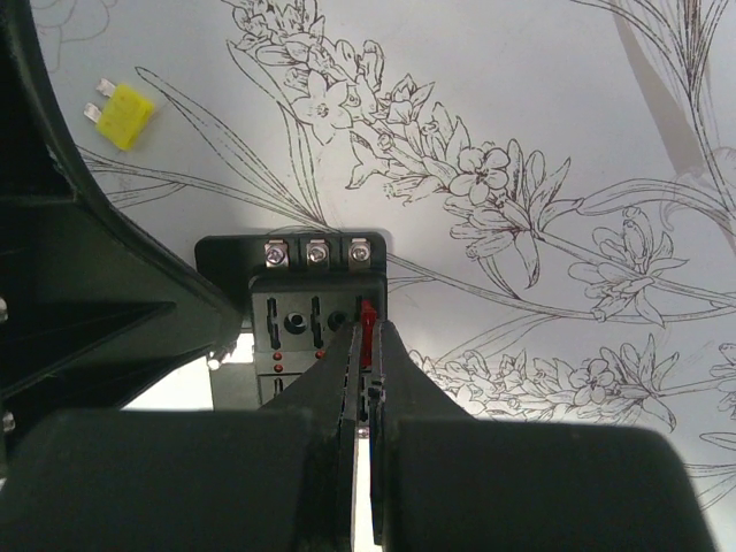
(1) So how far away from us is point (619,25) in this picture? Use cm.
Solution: 15.5 centimetres
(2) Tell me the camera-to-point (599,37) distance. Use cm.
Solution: 15.6 centimetres
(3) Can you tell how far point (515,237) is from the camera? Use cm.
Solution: 17.3 centimetres
